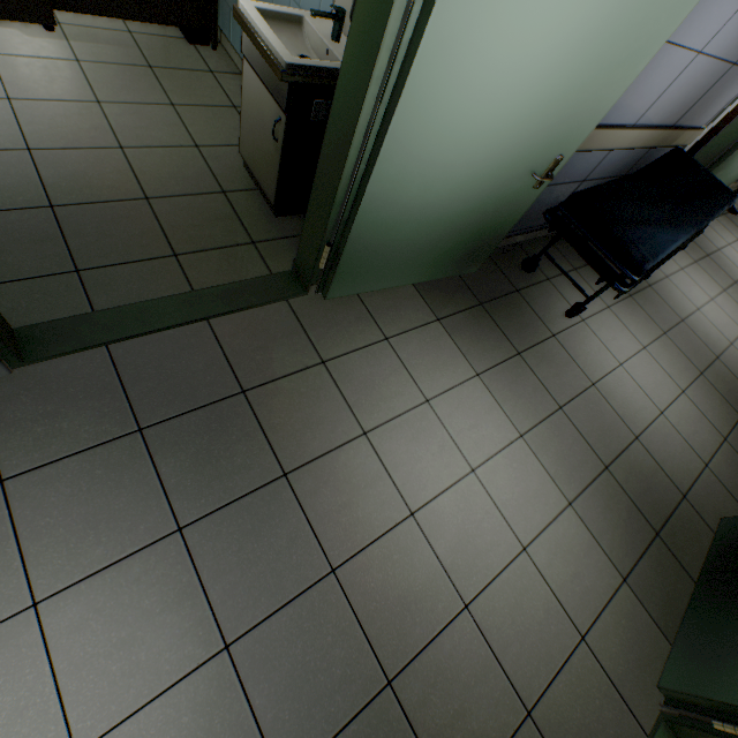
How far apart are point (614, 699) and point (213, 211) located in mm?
3651

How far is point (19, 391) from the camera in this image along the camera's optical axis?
64.9 inches

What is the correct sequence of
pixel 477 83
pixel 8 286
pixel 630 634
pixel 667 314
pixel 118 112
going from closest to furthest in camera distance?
pixel 477 83
pixel 8 286
pixel 630 634
pixel 118 112
pixel 667 314

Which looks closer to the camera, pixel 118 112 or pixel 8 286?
pixel 8 286

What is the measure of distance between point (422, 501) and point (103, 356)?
1812 mm

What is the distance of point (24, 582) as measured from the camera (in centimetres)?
136

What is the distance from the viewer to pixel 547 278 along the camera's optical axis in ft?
11.6

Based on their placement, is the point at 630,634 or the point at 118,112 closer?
the point at 630,634

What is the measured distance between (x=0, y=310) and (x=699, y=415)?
5002 mm

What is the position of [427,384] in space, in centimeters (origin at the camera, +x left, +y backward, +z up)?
(-38, -243, -10)

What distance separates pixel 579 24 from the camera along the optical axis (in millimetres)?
1502

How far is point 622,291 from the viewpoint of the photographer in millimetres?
2584

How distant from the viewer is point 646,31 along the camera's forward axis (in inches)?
66.6

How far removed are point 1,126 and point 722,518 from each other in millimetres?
5516

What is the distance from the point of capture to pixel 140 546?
5.02 feet

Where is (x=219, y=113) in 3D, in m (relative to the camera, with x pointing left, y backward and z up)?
(1.24, -3.06, 2.12)

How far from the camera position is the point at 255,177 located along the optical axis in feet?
8.74

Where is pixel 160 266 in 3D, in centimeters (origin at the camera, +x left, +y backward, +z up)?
(123, -219, 60)

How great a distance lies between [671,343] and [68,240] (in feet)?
16.5

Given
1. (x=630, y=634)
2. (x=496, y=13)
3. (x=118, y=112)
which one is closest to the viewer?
(x=496, y=13)

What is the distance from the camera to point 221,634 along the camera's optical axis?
58.3 inches

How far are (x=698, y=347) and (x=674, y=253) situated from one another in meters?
1.31

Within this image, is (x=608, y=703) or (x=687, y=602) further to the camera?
(x=687, y=602)
